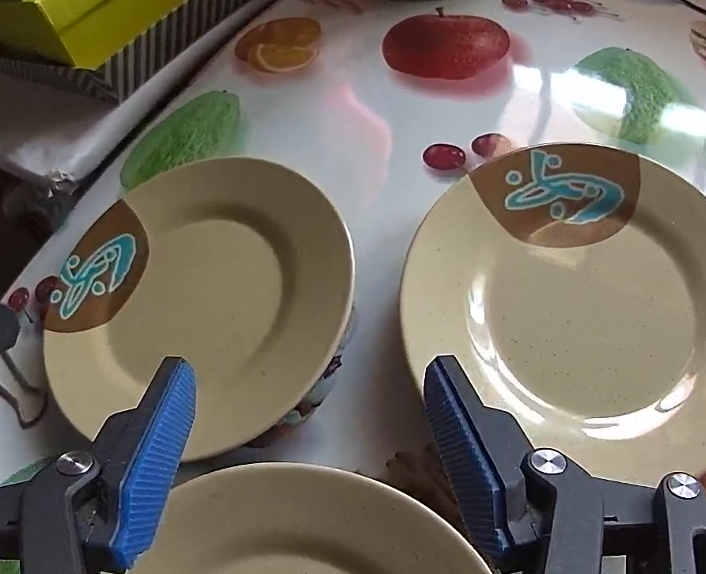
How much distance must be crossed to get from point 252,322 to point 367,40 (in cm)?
21.1

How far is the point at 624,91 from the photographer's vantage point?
231mm

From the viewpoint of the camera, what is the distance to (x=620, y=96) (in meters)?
0.23

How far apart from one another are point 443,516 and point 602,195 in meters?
0.14

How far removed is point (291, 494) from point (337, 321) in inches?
2.47

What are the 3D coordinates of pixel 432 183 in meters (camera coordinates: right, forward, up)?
(0.038, 0.222, 0.048)

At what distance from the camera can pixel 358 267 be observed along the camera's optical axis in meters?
0.21

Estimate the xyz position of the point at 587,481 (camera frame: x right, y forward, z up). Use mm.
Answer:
(41, 73, -35)

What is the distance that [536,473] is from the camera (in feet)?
0.25

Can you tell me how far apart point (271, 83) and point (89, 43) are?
0.567 ft

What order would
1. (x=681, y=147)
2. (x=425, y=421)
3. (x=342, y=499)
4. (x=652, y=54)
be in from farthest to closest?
(x=652, y=54) → (x=681, y=147) → (x=425, y=421) → (x=342, y=499)

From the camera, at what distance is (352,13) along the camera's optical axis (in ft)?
1.05

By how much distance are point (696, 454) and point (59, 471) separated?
17.2cm

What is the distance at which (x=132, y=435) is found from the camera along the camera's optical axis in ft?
0.27

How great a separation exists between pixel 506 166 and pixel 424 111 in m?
0.07

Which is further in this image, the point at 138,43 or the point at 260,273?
the point at 138,43

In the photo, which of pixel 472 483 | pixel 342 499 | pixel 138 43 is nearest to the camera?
pixel 472 483

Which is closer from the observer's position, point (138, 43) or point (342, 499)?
point (342, 499)

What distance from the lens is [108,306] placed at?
0.682ft

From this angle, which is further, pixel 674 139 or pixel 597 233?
pixel 674 139

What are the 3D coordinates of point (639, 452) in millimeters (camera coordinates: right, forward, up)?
(94, 132, -55)

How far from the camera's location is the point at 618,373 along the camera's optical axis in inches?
6.05

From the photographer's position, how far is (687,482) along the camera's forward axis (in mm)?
69
